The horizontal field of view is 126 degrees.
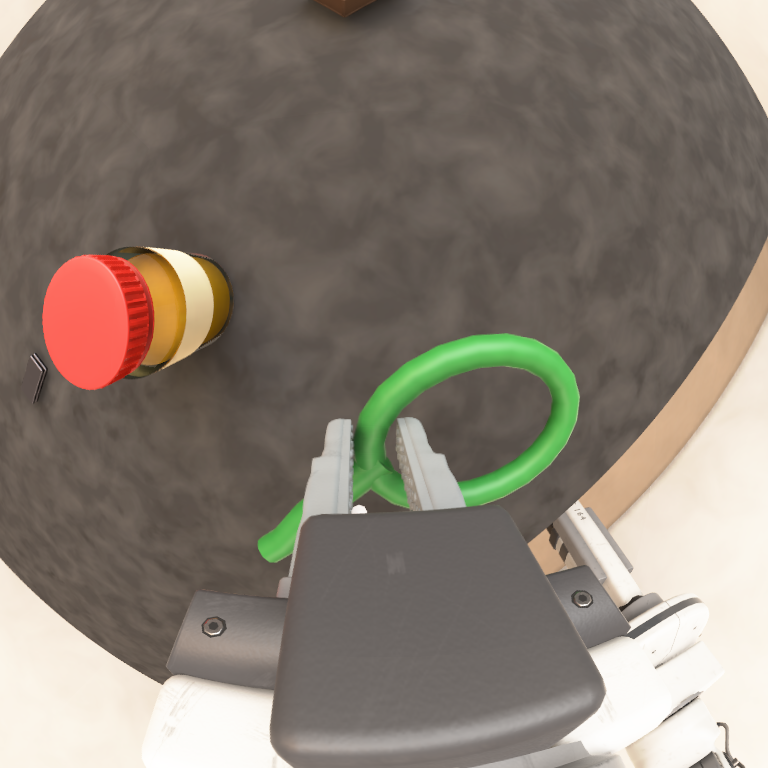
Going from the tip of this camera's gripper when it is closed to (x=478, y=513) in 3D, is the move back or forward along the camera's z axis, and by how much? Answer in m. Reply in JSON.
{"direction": "back", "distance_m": 0.120}

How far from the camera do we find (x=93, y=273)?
0.112 metres

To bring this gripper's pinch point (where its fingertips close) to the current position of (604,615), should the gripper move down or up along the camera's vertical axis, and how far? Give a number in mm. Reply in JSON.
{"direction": "down", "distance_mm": 18}

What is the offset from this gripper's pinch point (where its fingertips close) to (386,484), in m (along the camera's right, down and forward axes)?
(0.006, 0.026, 0.001)

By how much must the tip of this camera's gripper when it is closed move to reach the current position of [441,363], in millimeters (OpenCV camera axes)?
(30, -33, -15)

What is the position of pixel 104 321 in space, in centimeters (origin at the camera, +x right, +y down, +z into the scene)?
(-12.5, -2.8, 11.9)

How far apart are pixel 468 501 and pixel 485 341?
0.282 ft

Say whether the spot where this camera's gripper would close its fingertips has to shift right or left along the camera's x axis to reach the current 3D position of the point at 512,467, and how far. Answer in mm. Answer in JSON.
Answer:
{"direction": "right", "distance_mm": 76}

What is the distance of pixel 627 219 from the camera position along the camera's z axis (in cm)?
24.5

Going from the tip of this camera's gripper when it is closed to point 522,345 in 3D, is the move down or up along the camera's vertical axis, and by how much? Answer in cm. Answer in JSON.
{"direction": "up", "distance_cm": 4.2}

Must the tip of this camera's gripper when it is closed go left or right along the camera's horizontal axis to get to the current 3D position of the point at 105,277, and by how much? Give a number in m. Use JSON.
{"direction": "left", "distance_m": 0.117}

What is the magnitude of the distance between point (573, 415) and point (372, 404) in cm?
10.7

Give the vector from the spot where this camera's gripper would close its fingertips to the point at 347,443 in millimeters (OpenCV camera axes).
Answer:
(-10, 0, -28)

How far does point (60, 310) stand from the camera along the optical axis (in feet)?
0.374

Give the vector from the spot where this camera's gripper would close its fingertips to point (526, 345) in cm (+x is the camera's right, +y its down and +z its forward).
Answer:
(7.2, -4.2, -1.3)

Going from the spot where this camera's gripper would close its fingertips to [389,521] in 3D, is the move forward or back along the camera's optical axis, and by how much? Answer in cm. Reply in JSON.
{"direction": "back", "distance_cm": 12.1}

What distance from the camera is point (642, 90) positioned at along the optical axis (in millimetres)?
200

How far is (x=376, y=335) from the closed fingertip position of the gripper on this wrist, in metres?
0.114

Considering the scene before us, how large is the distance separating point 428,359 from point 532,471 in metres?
0.088

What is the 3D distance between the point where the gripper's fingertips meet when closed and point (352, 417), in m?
0.116
